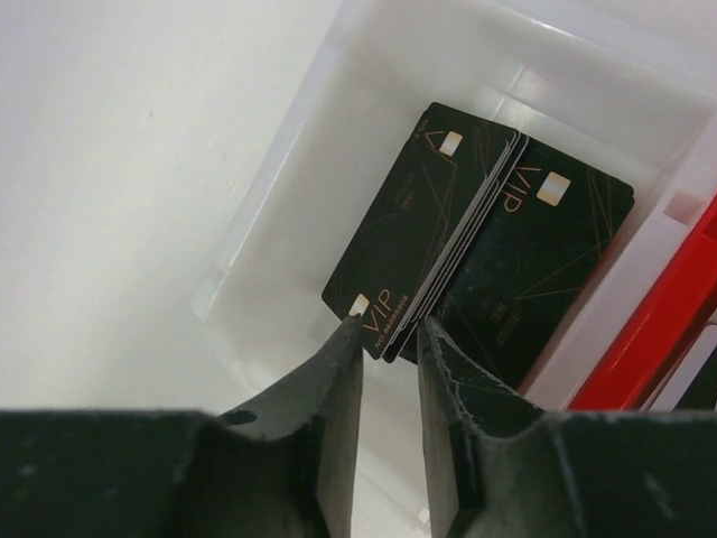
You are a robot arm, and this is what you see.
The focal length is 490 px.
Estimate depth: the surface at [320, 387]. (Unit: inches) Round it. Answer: Approximately 4in
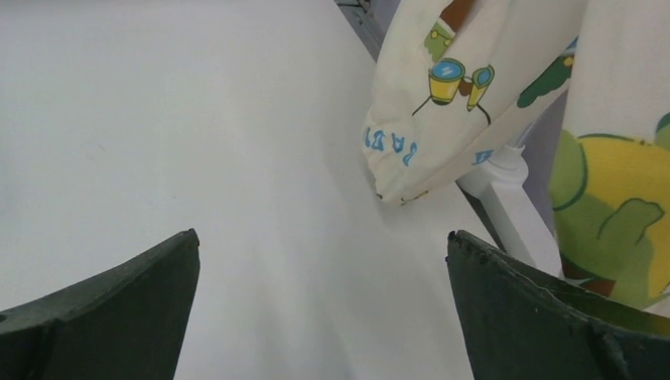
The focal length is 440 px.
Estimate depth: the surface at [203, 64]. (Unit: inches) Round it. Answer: Approximately 15in
